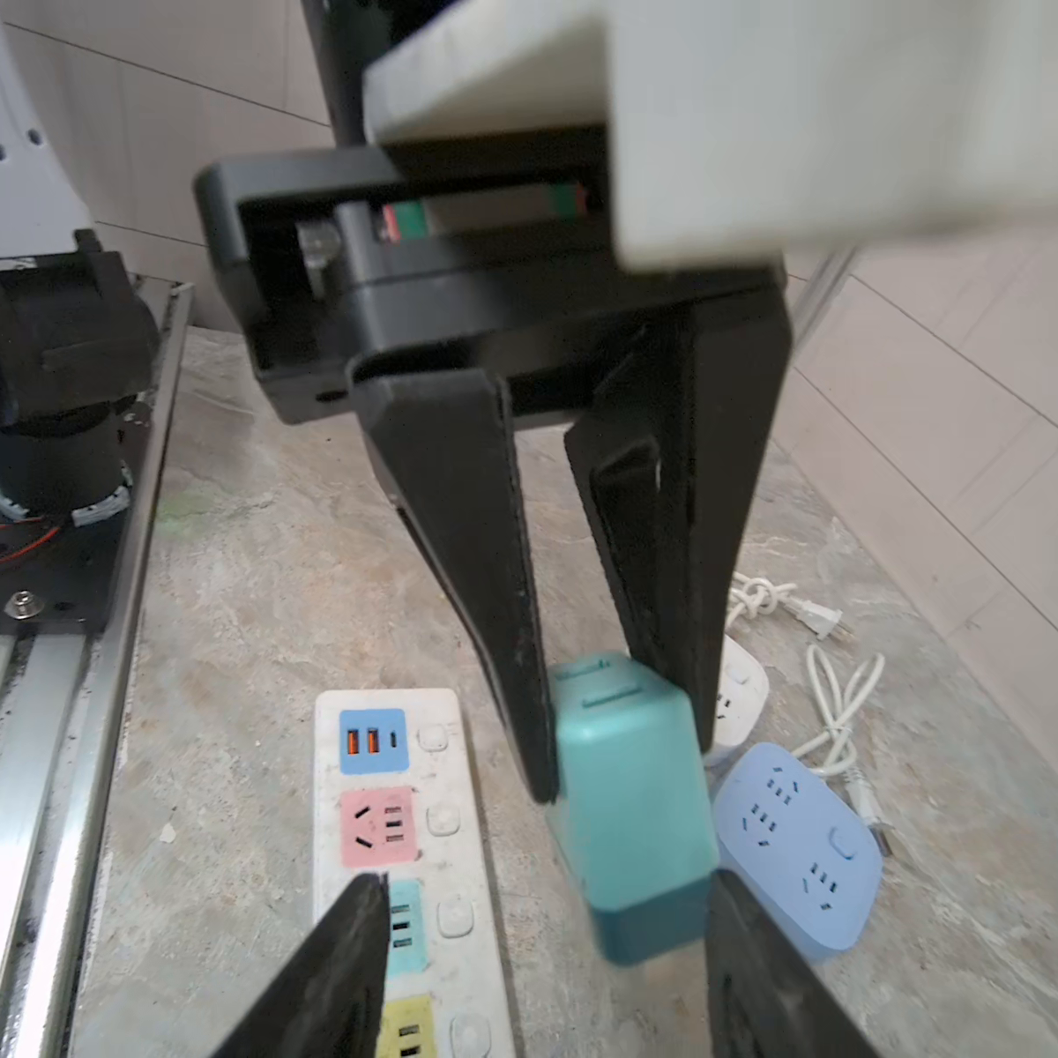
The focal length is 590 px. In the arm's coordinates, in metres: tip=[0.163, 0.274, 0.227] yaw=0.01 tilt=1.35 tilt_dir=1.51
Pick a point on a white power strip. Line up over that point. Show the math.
White power strip: pixel (395, 784)
Spot straight below the gripper: (524, 910)
Error right in the image ≈ -0.008 m
Error up in the image ≈ 0.124 m
Image right, in the arm's axes = (cos(yaw), sin(yaw)) = (cos(0.01), sin(0.01)) = (1.000, 0.010)
Image up, in the arm's axes = (-sin(yaw), cos(yaw)) = (-0.010, 1.000)
Move = error right × image right + error up × image up = -0.008 × (1.000, 0.010) + 0.124 × (-0.010, 1.000) = (-0.009, 0.124) m
Target = tip + move = (0.163, 0.274) + (-0.009, 0.124) = (0.154, 0.398) m
Distance to move = √((-0.009)² + 0.124²) = 0.124 m
Lined up already (within 0.02 m)? 0.124 ≥ 0.02, so no
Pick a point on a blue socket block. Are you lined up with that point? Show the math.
Blue socket block: pixel (800, 850)
Spot straight below the gripper: (524, 910)
Error right in the image ≈ 0.231 m
Error up in the image ≈ 0.126 m
Image right, in the arm's axes = (cos(yaw), sin(yaw)) = (cos(0.01), sin(0.01)) = (1.000, 0.010)
Image up, in the arm's axes = (-sin(yaw), cos(yaw)) = (-0.010, 1.000)
Move = error right × image right + error up × image up = 0.231 × (1.000, 0.010) + 0.126 × (-0.010, 1.000) = (0.230, 0.128) m
Target = tip + move = (0.163, 0.274) + (0.230, 0.128) = (0.393, 0.402) m
Distance to move = √(0.230² + 0.128²) = 0.263 m
Lined up (within 0.02 m)? 0.263 ≥ 0.02, so no
